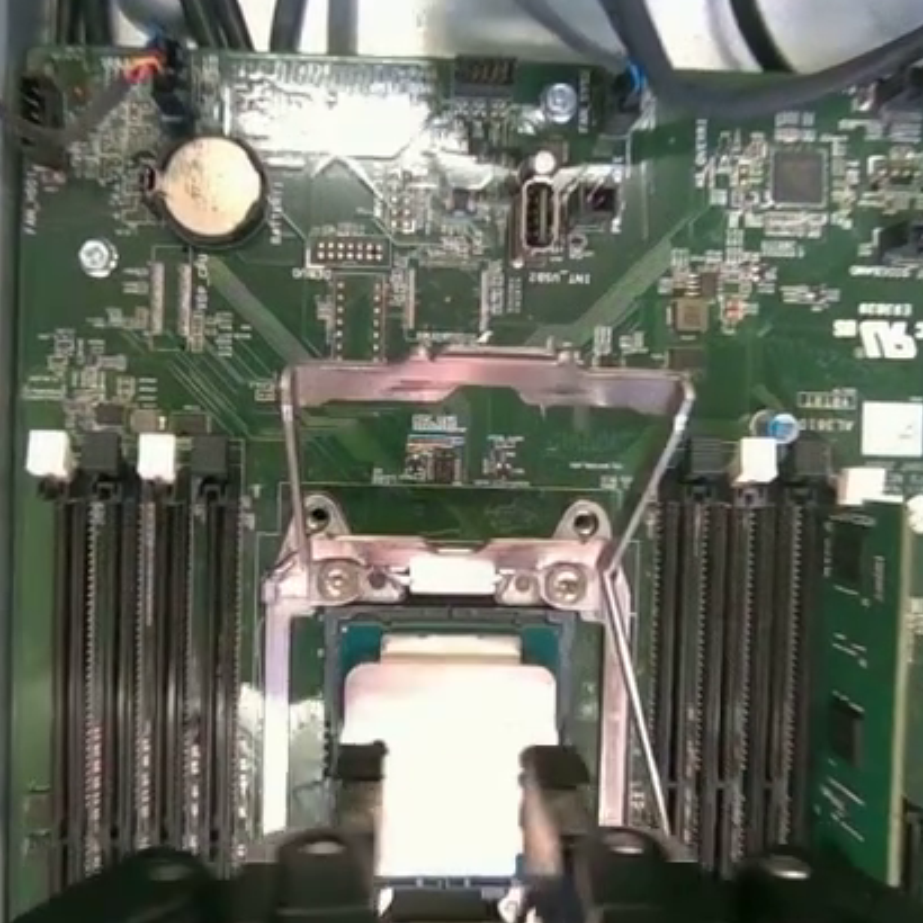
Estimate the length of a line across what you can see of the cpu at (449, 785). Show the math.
True size ≈ 5.0 cm
Endpoints: (449, 633), (449, 876)
Size in pixels = 876 - 633 = 243 px
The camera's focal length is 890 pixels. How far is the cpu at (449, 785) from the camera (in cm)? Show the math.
Distance from the camera = focal length · true size / size in pixels = 890 · 5.0 / 243 = 18.3 cm
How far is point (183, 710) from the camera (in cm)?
18.7
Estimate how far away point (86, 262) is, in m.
0.185
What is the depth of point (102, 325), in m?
0.187
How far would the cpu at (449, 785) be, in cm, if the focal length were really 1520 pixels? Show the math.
Distance from the camera = focal length · true size / size in pixels = 1520 · 5.0 / 243 = 31.3 cm
